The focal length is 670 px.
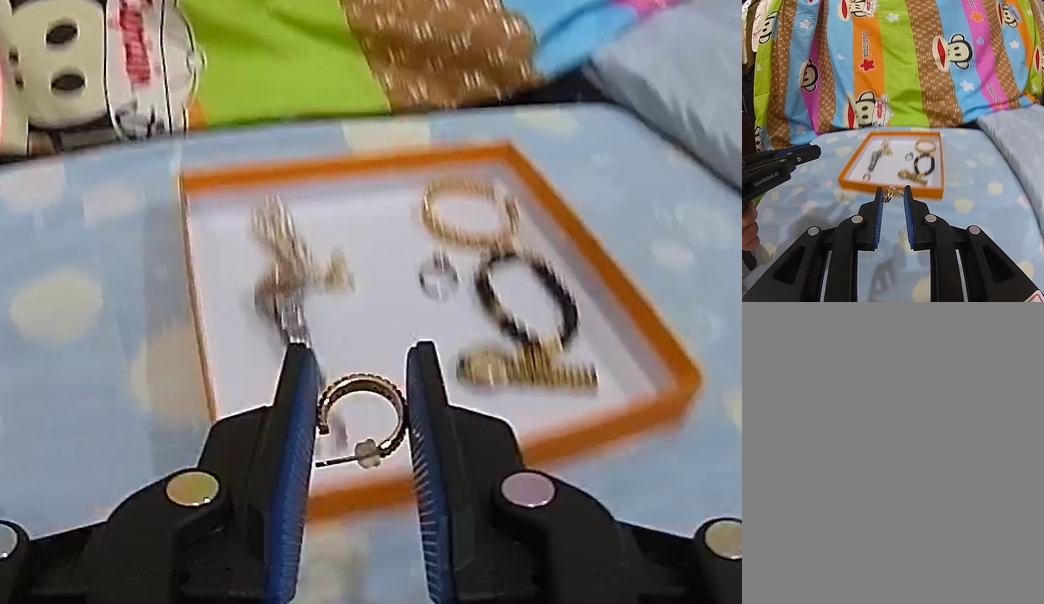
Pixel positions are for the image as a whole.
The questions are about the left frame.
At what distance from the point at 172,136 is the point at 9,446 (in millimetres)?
280

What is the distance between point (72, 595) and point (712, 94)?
55.1 cm

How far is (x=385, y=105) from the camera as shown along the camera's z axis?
0.53 meters

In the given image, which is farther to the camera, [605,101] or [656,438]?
[605,101]

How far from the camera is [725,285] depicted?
14.36 inches

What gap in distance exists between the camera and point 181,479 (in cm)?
8.4

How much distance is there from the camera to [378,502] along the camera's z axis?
248mm

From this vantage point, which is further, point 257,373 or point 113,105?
point 113,105

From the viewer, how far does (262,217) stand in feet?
1.22

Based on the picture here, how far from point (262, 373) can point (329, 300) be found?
0.187ft

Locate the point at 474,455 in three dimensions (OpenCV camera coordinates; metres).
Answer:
(0.015, 0.022, 0.094)

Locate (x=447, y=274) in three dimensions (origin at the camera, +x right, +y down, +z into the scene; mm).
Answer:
(41, -15, 358)

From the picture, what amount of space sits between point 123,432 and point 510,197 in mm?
264

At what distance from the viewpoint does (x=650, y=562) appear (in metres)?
0.07

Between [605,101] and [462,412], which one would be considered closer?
[462,412]

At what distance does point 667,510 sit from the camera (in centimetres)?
25.7

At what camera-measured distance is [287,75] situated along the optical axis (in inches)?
19.91
